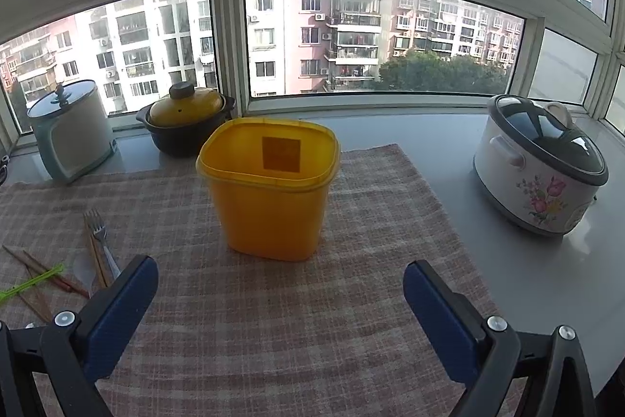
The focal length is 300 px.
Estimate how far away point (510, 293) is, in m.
0.29
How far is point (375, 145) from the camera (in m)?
0.57
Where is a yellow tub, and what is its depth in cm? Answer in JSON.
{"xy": [260, 191], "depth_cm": 28.1}
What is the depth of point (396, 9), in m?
0.58
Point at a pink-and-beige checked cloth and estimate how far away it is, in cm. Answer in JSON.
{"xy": [250, 358], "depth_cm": 26.3}
